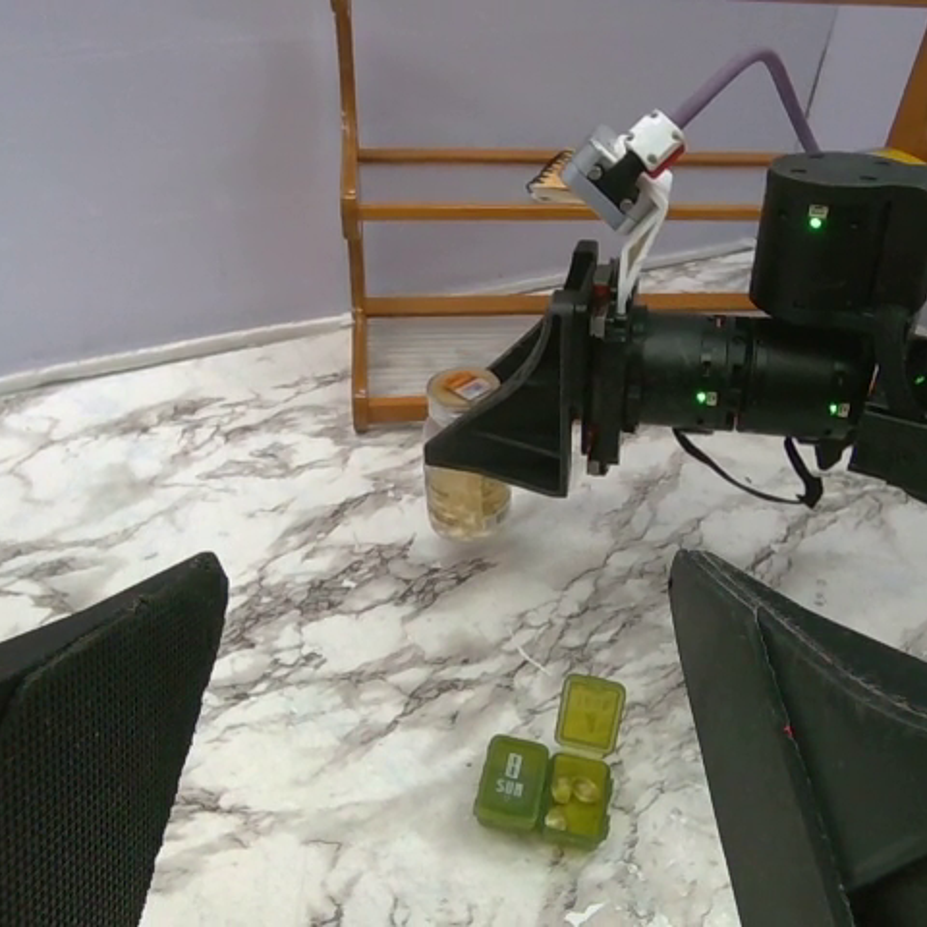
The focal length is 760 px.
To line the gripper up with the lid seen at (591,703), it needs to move 0.06 meters to the right.
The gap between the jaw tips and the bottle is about 0.28 meters.
